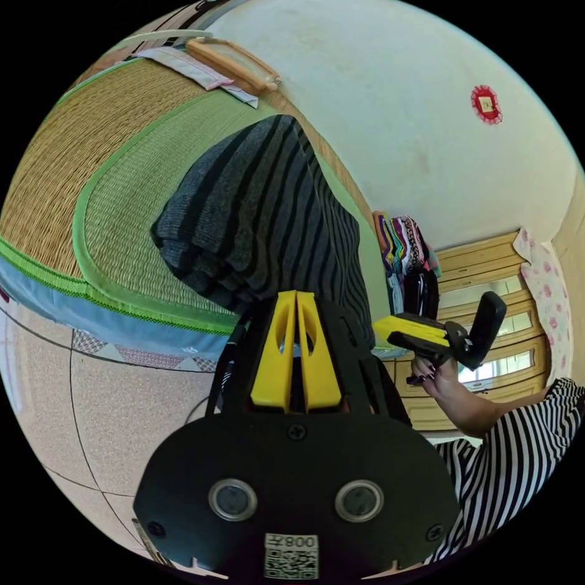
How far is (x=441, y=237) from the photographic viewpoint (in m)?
1.353

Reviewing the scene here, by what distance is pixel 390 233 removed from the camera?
3.688ft

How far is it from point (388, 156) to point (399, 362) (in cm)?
188.4

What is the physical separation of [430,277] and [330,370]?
124.1 centimetres

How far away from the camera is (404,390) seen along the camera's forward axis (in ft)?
4.874

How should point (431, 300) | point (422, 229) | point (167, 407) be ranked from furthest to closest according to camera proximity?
point (422, 229) > point (431, 300) > point (167, 407)

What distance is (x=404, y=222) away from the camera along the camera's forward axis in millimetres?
1097

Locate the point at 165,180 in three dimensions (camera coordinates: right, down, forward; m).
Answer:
(-0.164, -0.146, 0.165)

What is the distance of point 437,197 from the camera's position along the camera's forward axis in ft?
3.123

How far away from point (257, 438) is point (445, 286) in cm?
213.0

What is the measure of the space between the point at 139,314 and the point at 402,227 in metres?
1.441

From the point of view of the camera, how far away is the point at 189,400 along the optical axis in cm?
59.0

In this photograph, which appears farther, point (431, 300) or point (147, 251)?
point (431, 300)

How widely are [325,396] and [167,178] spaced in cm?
28.2

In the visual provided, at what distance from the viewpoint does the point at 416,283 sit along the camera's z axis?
972 millimetres

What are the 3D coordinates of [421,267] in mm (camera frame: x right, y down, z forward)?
(895, -187, 1020)

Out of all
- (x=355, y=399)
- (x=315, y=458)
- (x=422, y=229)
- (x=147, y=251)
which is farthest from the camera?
(x=422, y=229)

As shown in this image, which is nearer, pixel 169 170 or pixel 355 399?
pixel 355 399

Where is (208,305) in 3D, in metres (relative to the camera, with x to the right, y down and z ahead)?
(-0.096, 0.014, 0.188)

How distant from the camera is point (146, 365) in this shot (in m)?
0.487

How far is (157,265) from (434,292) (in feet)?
4.219

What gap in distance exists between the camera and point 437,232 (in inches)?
51.23
